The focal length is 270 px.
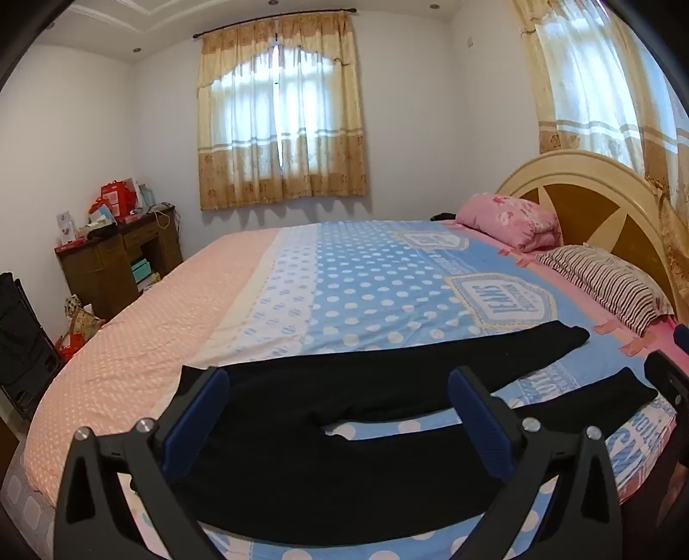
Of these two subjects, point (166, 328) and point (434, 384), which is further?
point (166, 328)

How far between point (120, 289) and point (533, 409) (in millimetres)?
2229

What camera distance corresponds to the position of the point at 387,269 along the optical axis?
0.840 metres

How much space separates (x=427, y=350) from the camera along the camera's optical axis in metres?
0.462

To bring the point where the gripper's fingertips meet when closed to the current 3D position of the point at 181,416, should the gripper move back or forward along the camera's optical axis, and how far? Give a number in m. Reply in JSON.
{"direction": "back", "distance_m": 0.060}

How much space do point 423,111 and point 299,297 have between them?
2.243 m

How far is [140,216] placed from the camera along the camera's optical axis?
170.7 centimetres

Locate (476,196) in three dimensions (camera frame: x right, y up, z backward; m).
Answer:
(0.825, 0.576, -1.320)

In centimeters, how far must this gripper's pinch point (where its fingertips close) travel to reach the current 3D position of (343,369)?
30.6

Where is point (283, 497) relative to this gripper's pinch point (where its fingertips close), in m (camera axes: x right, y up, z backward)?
(-0.059, -0.193, -0.096)

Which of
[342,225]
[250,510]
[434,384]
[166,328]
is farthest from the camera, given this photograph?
[342,225]

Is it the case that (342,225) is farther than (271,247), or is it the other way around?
(342,225)

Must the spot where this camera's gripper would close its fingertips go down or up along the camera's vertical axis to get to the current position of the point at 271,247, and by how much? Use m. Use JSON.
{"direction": "up", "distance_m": 0.250}

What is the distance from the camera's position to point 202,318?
609mm

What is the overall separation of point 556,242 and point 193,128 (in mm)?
2971

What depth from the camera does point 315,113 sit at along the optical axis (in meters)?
1.881

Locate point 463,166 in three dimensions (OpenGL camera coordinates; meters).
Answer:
(1.206, 1.205, -2.084)

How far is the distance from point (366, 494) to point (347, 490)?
0.070 feet

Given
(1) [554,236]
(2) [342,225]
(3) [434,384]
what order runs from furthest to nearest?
(2) [342,225] → (1) [554,236] → (3) [434,384]

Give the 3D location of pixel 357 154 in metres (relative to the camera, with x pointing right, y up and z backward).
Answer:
(0.178, 1.203, -2.045)

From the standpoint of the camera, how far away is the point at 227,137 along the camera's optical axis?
6.328 ft

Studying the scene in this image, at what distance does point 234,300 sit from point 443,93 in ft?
8.362

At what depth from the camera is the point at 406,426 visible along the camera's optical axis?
322mm

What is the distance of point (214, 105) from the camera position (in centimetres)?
177.6

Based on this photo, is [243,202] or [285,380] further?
[243,202]

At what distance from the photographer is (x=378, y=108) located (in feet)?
6.222

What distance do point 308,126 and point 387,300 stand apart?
197.7 cm
